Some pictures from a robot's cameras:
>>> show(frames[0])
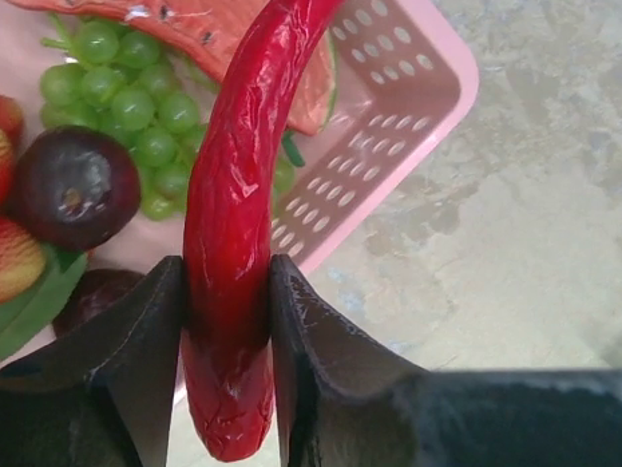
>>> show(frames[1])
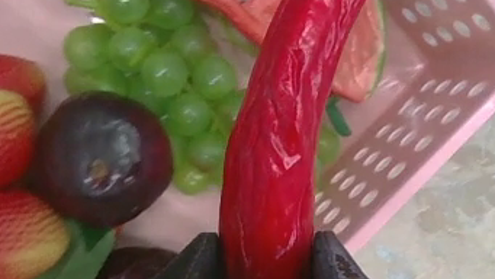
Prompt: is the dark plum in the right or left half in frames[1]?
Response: left

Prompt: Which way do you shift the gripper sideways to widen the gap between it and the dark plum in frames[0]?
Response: right

